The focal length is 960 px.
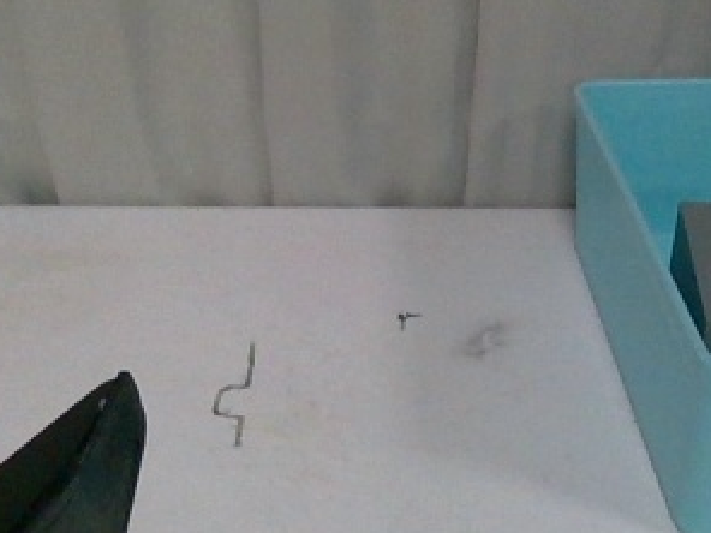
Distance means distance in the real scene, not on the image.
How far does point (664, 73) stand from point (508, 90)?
0.092 meters

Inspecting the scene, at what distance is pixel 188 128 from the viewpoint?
577mm

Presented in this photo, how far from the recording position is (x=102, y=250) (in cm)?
58.1

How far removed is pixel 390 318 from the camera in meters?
0.520

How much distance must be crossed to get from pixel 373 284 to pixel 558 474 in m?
0.162

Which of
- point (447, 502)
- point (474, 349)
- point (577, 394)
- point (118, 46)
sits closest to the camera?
point (447, 502)

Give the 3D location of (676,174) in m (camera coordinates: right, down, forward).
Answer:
(0.186, -0.054, 0.542)

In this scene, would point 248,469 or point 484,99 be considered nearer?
point 248,469

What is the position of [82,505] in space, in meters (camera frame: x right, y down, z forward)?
(-0.024, 0.021, 0.089)

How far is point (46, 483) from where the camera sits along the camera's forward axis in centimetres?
8.5

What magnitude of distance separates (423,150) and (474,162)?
0.032 m

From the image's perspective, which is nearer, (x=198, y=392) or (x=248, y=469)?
(x=248, y=469)

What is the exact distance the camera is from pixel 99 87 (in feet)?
1.818

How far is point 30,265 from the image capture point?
57.2 centimetres

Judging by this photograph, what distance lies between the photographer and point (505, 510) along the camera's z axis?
0.415m

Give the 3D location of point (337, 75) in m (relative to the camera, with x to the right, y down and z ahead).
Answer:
(-0.010, -0.109, 0.541)

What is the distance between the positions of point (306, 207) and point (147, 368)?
0.528ft

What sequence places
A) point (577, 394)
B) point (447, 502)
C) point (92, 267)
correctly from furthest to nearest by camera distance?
1. point (92, 267)
2. point (577, 394)
3. point (447, 502)

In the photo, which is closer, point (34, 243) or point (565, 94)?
point (565, 94)

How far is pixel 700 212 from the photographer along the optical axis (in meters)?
0.433

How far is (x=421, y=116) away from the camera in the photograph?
56.3 cm

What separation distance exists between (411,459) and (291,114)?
0.223 metres

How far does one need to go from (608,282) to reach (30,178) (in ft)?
1.205
